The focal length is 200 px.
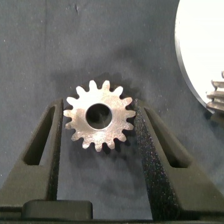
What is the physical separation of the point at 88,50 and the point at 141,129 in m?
0.063

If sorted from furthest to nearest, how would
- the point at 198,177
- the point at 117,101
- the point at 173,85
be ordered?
the point at 173,85
the point at 117,101
the point at 198,177

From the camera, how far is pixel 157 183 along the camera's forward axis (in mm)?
86

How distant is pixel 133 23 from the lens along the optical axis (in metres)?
0.134

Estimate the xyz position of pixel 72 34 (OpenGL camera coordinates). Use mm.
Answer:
(-26, 51, -130)

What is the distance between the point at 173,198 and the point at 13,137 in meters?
0.112

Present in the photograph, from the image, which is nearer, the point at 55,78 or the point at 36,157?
the point at 36,157

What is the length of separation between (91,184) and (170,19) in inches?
4.98

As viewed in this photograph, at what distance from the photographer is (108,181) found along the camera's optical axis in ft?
0.497

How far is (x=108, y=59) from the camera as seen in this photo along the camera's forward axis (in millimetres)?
136

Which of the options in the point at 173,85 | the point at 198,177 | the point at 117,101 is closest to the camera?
the point at 198,177

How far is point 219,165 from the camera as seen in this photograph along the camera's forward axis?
0.525 feet

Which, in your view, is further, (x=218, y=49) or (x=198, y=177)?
(x=218, y=49)

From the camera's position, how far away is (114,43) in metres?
0.134

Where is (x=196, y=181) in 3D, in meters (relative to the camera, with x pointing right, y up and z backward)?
(0.029, -0.025, -0.076)

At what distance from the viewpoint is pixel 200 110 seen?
0.492ft

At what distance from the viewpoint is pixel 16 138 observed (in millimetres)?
137

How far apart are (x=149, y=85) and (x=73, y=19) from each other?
67mm

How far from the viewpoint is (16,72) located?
12.9cm

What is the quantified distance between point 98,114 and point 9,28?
3.23 inches

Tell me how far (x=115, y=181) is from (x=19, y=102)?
0.090 meters

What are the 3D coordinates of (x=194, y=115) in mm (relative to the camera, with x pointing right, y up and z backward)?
(56, -3, -150)

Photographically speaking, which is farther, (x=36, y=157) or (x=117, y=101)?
(x=117, y=101)
